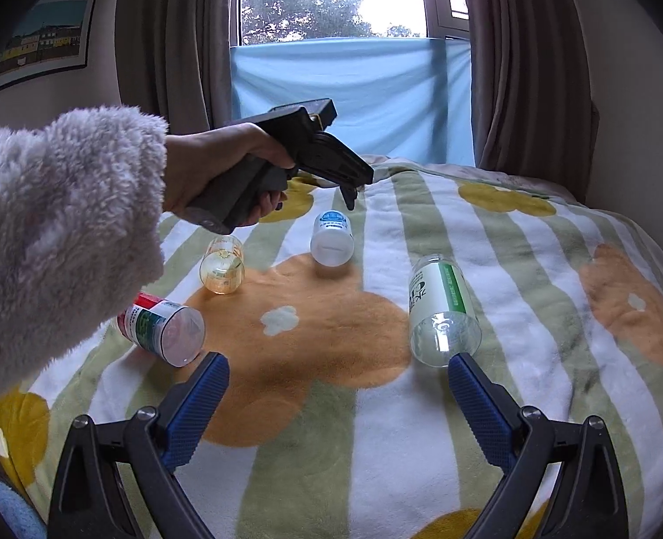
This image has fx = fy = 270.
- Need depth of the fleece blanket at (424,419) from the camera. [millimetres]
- 172 millimetres
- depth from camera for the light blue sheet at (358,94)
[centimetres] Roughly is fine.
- 95 centimetres
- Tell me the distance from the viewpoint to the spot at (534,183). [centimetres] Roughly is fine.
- 74 centimetres
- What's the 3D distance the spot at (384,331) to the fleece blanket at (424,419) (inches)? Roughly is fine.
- 4 inches
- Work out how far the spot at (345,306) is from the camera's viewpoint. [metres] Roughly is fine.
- 0.30 metres
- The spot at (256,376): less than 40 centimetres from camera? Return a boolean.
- true
